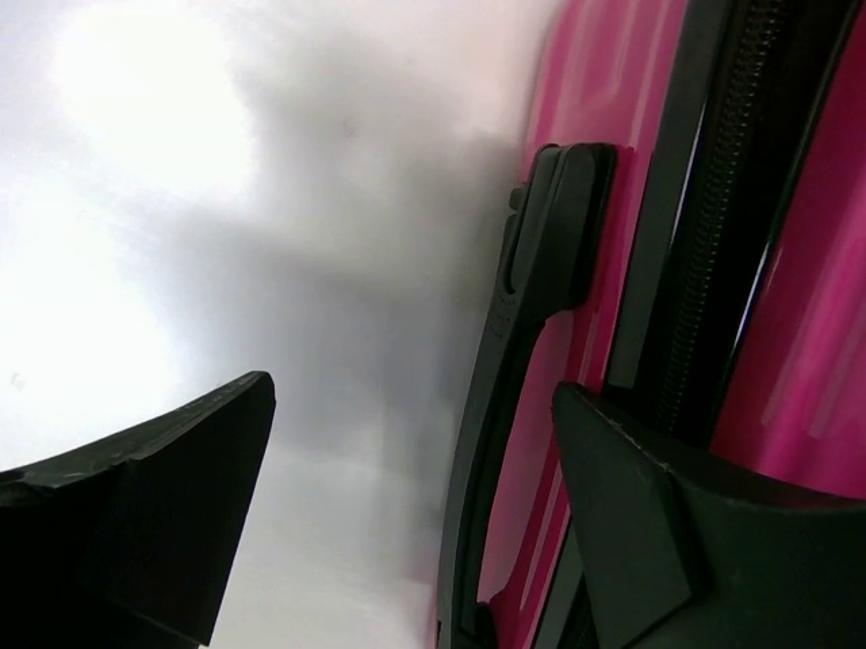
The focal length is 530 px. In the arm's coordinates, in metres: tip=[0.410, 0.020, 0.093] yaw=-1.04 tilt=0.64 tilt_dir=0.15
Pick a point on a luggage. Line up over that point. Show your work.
Luggage: pixel (681, 277)
Spot straight below the gripper: (369, 317)
Error right in the picture ~ 0.044 m
Error up in the picture ~ 0.039 m
Picture right, in the arm's axes = (cos(yaw), sin(yaw)) = (cos(-1.04), sin(-1.04)) = (0.506, -0.862)
Picture up, in the arm's axes = (-sin(yaw), cos(yaw)) = (0.862, 0.506)
Move = error right * picture right + error up * picture up = 0.044 * (0.506, -0.862) + 0.039 * (0.862, 0.506) = (0.056, -0.018) m
New position = tip + move = (0.410, 0.020) + (0.056, -0.018) = (0.466, 0.002) m
Length of the move = sqrt(0.056**2 + (-0.018)**2) = 0.059 m
Lined up already (within 0.02 m)? 0.059 >= 0.02, so no
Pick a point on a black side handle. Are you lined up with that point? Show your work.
Black side handle: pixel (551, 235)
Spot straight below the gripper: (369, 317)
Error right in the picture ~ 0.029 m
Error up in the picture ~ 0.044 m
Picture right, in the arm's axes = (cos(yaw), sin(yaw)) = (cos(-1.04), sin(-1.04)) = (0.506, -0.862)
Picture up, in the arm's axes = (-sin(yaw), cos(yaw)) = (0.862, 0.506)
Move = error right * picture right + error up * picture up = 0.029 * (0.506, -0.862) + 0.044 * (0.862, 0.506) = (0.053, -0.003) m
New position = tip + move = (0.410, 0.020) + (0.053, -0.003) = (0.463, 0.017) m
Length of the move = sqrt(0.053**2 + (-0.003)**2) = 0.053 m
Lined up (within 0.02 m)? 0.053 >= 0.02, so no
